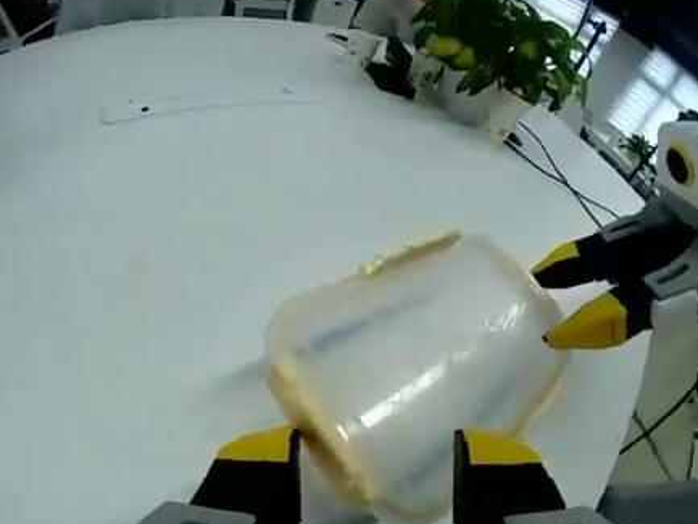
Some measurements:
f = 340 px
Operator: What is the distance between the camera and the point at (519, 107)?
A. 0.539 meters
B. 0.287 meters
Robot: A
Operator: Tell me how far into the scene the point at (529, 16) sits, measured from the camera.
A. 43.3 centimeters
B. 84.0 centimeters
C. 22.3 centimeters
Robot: A
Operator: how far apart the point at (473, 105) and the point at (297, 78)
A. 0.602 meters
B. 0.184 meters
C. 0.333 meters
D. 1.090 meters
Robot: C
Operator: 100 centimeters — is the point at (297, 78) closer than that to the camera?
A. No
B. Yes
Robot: B
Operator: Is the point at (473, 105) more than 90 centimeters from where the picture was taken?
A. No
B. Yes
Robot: A
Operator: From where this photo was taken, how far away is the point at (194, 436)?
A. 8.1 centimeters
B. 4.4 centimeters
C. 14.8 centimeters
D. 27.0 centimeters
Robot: C
